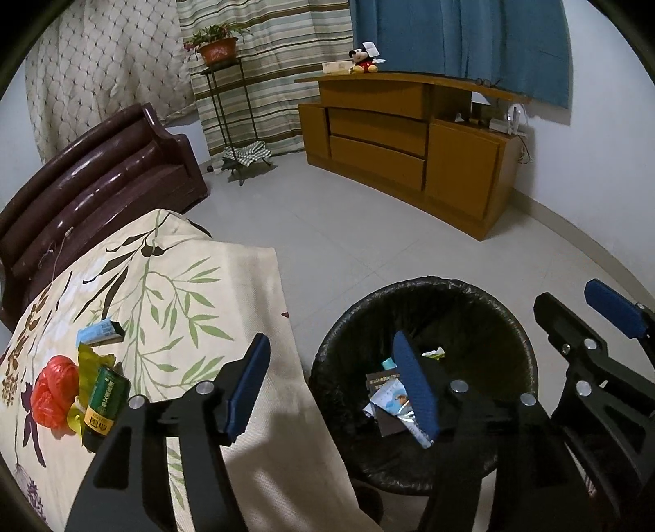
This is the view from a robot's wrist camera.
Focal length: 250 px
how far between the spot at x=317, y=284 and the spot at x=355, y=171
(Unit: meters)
Around 0.84 meters
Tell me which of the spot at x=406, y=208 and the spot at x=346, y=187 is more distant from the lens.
The spot at x=346, y=187
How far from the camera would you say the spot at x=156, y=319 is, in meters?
Around 0.17 meters
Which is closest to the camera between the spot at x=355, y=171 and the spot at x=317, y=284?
The spot at x=317, y=284
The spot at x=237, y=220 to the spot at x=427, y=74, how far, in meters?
Around 1.48 meters
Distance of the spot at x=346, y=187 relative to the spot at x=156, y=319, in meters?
Around 1.45 meters
